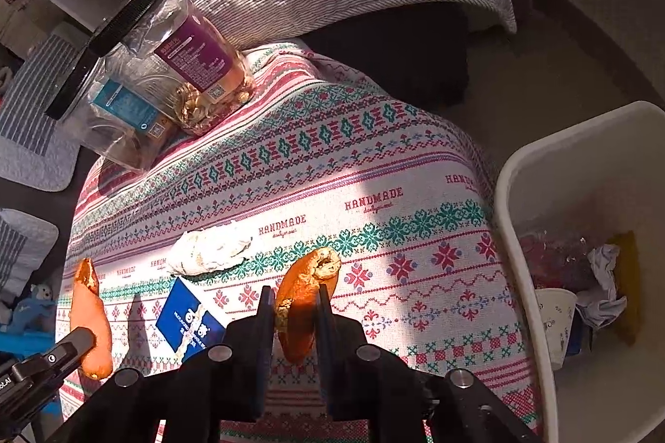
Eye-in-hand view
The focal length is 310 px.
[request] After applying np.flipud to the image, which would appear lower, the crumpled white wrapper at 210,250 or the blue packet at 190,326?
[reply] The crumpled white wrapper.
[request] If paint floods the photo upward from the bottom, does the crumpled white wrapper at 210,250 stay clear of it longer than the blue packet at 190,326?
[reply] Yes.
